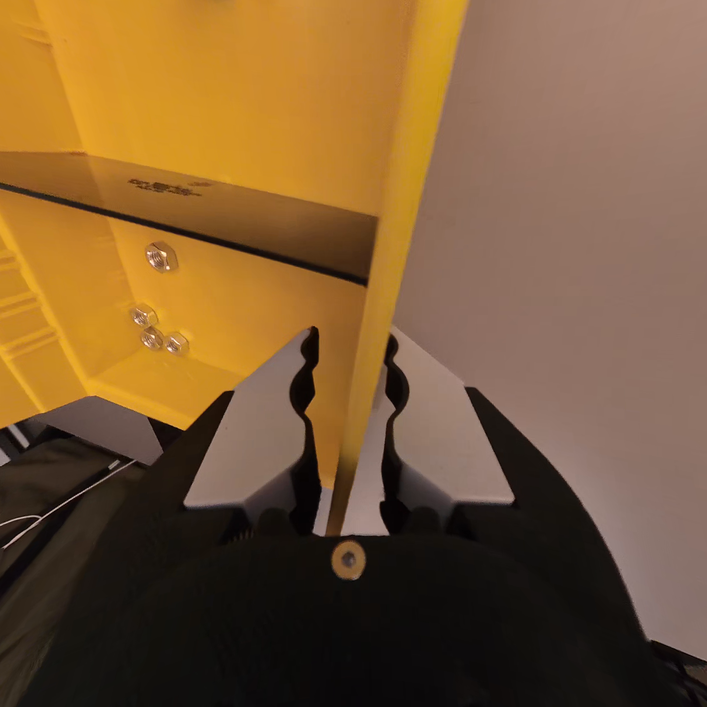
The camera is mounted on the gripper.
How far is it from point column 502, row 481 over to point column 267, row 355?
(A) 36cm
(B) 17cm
B

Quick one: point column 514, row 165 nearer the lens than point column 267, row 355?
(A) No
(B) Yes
B

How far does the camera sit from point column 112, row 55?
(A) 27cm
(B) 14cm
B

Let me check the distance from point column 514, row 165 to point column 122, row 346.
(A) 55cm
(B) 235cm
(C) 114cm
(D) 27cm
D

